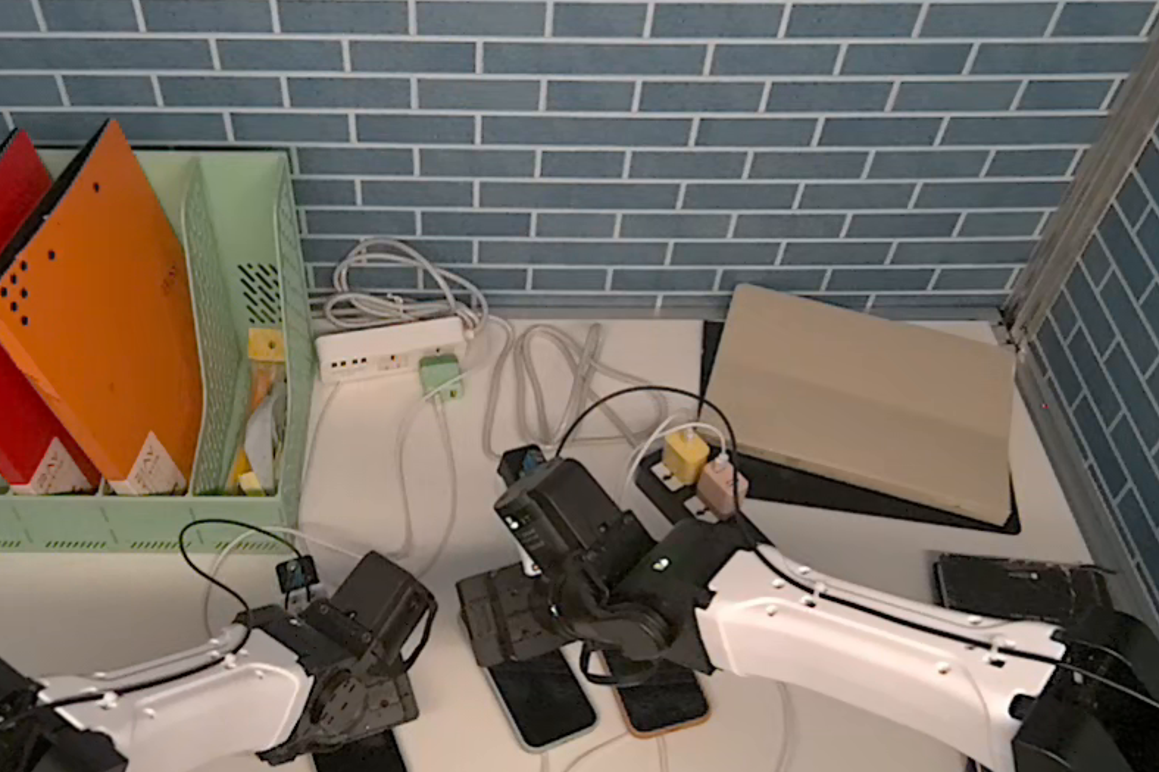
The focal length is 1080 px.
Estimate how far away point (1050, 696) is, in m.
0.484
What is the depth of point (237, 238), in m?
1.067
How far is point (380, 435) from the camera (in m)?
1.130
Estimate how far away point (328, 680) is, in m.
0.662
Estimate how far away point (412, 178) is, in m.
1.131
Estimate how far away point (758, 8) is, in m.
0.978
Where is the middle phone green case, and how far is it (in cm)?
(540, 710), 90.4 cm
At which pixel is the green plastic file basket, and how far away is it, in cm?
(234, 225), 105.2 cm
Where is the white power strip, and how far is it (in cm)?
(393, 358), 115.7 cm
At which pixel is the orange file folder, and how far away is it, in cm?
(91, 302), 84.7 cm
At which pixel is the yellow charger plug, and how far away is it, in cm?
(686, 453), 102.4 cm
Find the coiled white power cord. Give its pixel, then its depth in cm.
(578, 387), 114.3 cm
